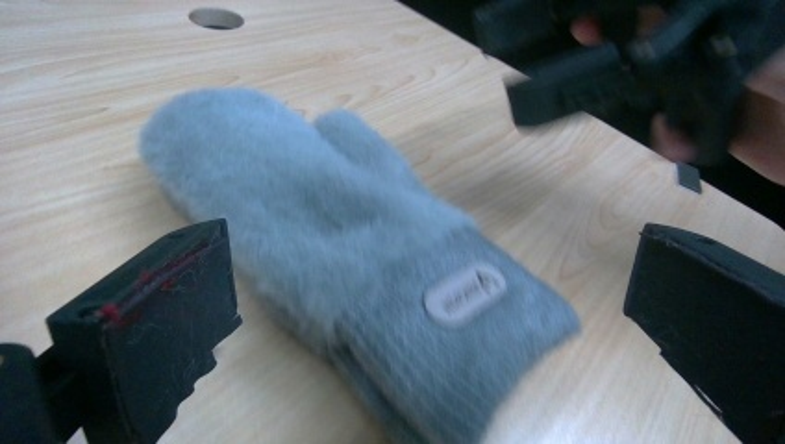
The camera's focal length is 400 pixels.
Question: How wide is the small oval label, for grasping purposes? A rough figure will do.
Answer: 16 mm

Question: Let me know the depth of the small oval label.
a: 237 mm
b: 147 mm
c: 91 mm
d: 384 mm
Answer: b

